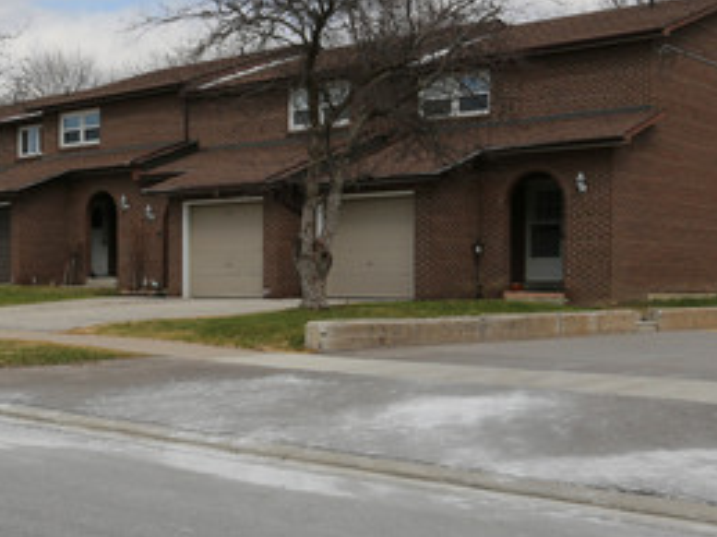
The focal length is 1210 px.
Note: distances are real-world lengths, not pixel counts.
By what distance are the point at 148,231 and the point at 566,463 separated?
76.4 feet

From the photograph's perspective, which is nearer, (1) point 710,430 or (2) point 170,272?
(1) point 710,430

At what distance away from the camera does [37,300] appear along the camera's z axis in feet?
93.8

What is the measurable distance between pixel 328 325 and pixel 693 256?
1346cm

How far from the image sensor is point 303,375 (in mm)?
15053

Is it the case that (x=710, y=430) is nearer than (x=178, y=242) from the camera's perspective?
Yes

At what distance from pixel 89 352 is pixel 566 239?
40.2 feet

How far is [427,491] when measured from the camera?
29.6 feet

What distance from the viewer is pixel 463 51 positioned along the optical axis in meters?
22.8

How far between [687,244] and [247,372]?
51.4ft

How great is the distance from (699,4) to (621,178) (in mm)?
5530

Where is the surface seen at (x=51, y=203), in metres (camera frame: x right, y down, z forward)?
(-8.99, -1.89, 34.79)

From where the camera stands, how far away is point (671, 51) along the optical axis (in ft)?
88.8

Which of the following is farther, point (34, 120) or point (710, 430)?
point (34, 120)

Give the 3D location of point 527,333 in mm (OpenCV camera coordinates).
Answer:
(2670, 1033, 20590)

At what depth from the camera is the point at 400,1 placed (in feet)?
72.0

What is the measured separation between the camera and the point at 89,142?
120 feet

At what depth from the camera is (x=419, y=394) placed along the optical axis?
13.4m

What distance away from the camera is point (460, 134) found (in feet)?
90.2

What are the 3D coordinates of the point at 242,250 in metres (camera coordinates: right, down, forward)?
(-2.89, -0.45, 30.22)

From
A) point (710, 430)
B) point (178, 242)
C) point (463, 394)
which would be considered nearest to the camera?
point (710, 430)

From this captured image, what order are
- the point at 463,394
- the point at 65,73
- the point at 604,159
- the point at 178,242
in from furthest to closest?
the point at 65,73 → the point at 178,242 → the point at 604,159 → the point at 463,394

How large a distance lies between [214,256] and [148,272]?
231 centimetres
